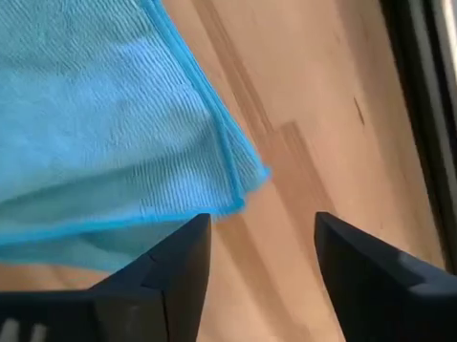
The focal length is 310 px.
(1) how far left-right is the blue towel at (88, 146) relative to the hand
Roughly is fine. Use a full sentence.
Solution: The sideways correction needed to align the end effector with the blue towel at (88, 146) is 8cm left.
(2) Would a 3.9cm advance of the TCP along its approach vector fall short of the blue towel at (88, 146)? Answer yes or no.
Solution: Yes.
